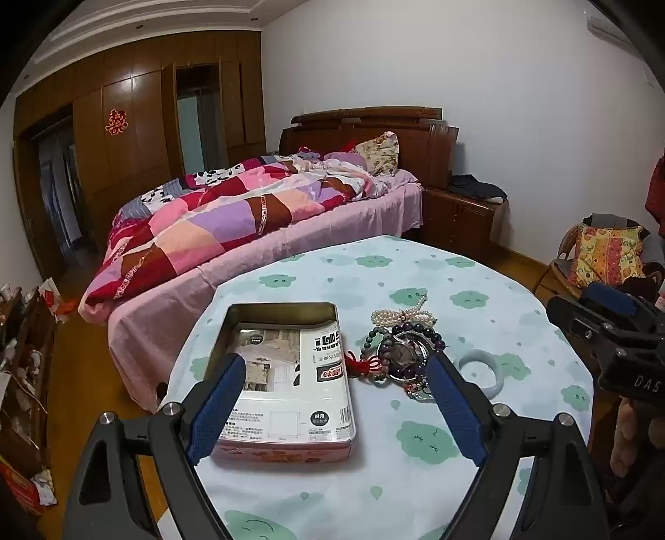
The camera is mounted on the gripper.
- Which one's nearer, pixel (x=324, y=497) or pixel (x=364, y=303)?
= pixel (x=324, y=497)
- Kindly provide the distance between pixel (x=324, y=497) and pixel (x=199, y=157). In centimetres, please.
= 423.8
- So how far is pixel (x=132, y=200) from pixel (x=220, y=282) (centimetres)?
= 142.8
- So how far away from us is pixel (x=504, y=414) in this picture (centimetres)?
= 6.2
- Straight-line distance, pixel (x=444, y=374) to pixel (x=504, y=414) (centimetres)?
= 3.3
